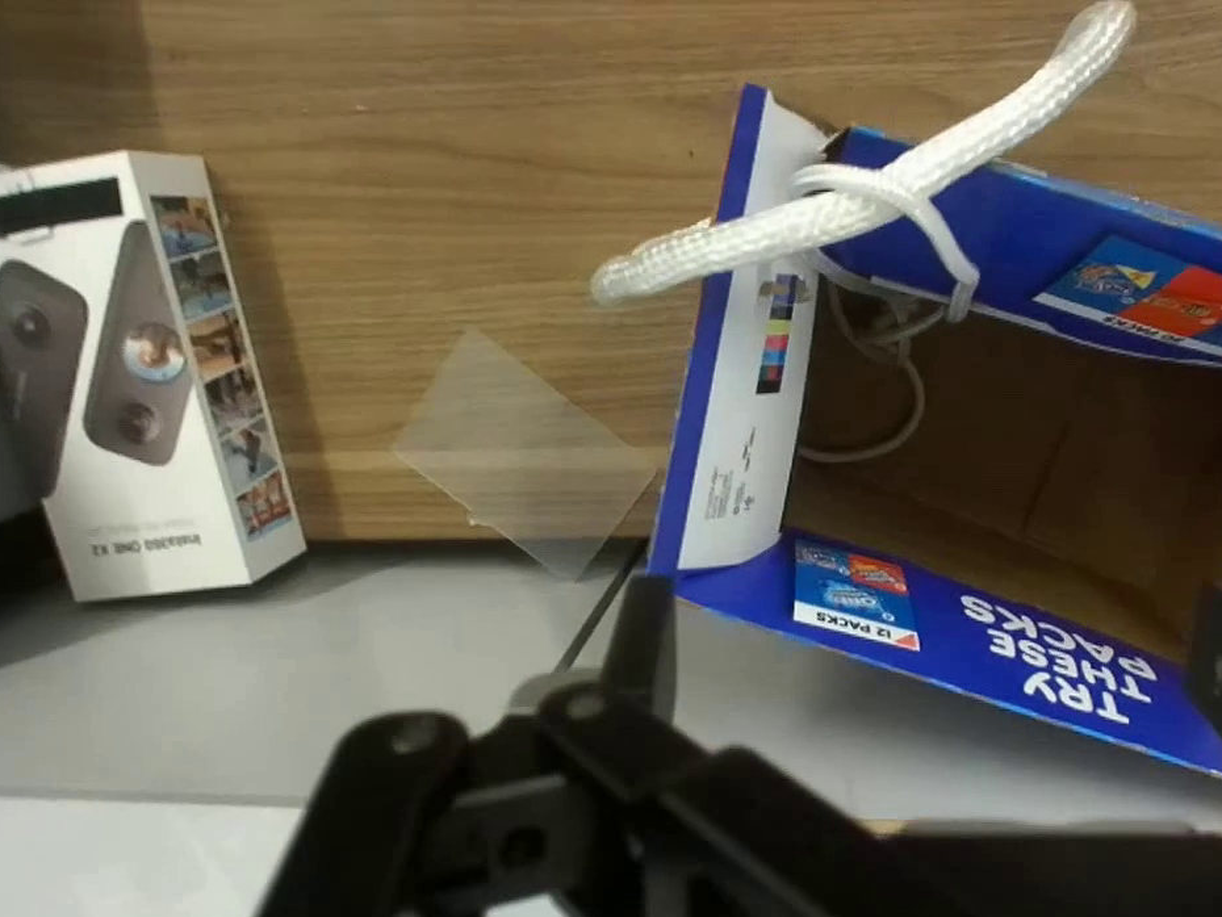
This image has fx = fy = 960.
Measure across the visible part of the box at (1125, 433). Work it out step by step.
Actual span: about 16.5 cm
Edges: (1039, 717), (1192, 218)
Span in the image = sqrt((1192 - 1039)^2 + (717 - 218)^2) = 522 px
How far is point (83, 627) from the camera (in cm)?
52.9
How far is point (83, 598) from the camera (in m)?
0.545
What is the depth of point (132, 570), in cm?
53.9
